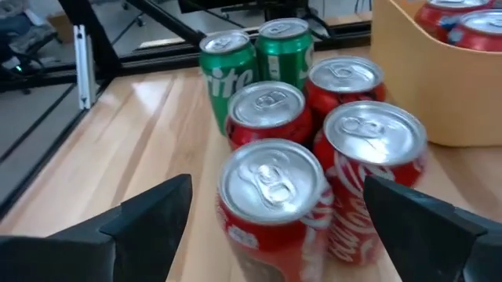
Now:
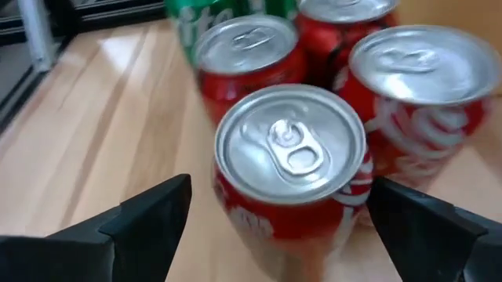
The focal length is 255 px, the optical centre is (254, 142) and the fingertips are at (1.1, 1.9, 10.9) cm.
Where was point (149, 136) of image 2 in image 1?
[174, 170]
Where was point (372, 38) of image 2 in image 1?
[342, 109]
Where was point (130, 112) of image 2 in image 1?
[159, 148]
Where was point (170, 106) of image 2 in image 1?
[194, 145]
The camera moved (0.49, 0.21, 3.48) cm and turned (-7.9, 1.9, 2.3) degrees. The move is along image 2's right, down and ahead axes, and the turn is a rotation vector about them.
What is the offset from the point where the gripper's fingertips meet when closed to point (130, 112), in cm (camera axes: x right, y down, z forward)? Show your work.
Match in image 1: (159, 148)
Lens distortion: small
Without the rotation = (159, 148) rotated by (7.9, -1.9, -2.3) degrees = (148, 117)
Parallax in x = 148 − 130 = 18 px
Pixels from centre = 148 − 254 = -106 px
Depth = (focal length × move right − pixels from centre × move ahead) ÷ parallax = (255 × 0.49 − (-106) × 3.48) ÷ 18 = (124.95 − (-368.88)) ÷ 18 = 493.83 ÷ 18 = 27.4 cm
Right of the camera = (x − centre x) × depth ÷ focal length = (130 − 254) × 27.4 ÷ 255 = -13.3 cm
Down from the camera = (y − centre y) × depth ÷ focal length = (112 − 142) × 27.4 ÷ 255 = -3.2 cm
From the fingertips = (right, down, depth) − fingertips = (-13.3, -3.2, 27.4) − (1.1, 1.9, 10.9) = (-14.4, -5.1, 16.5) cm
Is that point where the fingertips would close? no
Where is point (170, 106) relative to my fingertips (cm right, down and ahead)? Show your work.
Match in image 1: (194, 145)
Lens distortion: small
Without the rotation = (194, 145) rotated by (7.9, -1.9, -2.3) degrees = (184, 112)
Parallax in x = 184 − 170 = 14 px
Pixels from centre = 184 − 254 = -70 px
Depth = (focal length × move right − pixels from centre × move ahead) ÷ parallax = (255 × 0.49 − (-70) × 3.48) ÷ 14 = (124.95 − (-243.6)) ÷ 14 = 368.55 ÷ 14 = 26.3 cm
Right of the camera = (x − centre x) × depth ÷ focal length = (170 − 254) × 26.3 ÷ 255 = -8.7 cm
Down from the camera = (y − centre y) × depth ÷ focal length = (106 − 142) × 26.3 ÷ 255 = -3.7 cm
From the fingertips = (right, down, depth) − fingertips = (-8.7, -3.7, 26.3) − (1.1, 1.9, 10.9) = (-9.8, -5.6, 15.4) cm
Is that point where the fingertips would close? no
